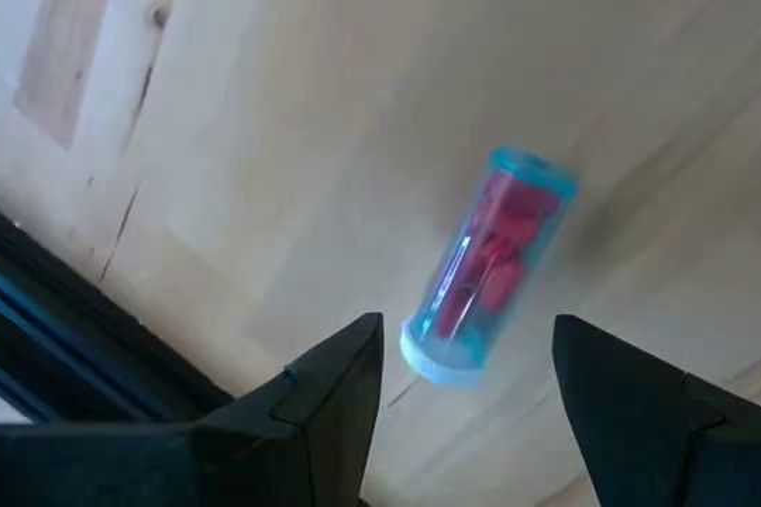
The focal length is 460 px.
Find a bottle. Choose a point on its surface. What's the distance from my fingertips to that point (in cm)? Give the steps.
Where the fingertips would meet: at (478, 337), depth ≈ 11.0 cm
Bottle: at (527, 190), depth ≈ 12.1 cm
Forward = object depth − fingertip depth = 12.1 − 11.0 = 1.1 cm
Right of the fingertips ≈ 1.4 cm
Down from the fingertips ≈ -3.7 cm
Straight-line distance = √(forward² + right² + down²) = √(1.1² + 1.4² + (-3.7)²) = 4.1 cm
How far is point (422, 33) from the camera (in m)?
0.116
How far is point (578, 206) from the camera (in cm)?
12.1
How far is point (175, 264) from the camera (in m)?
0.170
